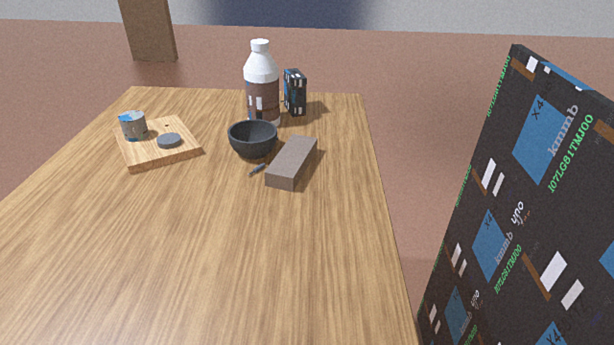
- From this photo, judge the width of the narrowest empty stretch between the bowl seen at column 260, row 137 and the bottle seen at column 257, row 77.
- 3.8 centimeters.
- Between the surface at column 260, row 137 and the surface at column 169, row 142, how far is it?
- 14.8 centimeters.
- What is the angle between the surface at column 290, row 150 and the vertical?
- 90 degrees.
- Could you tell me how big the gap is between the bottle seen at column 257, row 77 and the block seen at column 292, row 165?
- 7.5 centimeters.
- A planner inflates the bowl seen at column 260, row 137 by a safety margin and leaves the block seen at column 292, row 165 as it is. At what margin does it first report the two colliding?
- 1.6 centimeters.
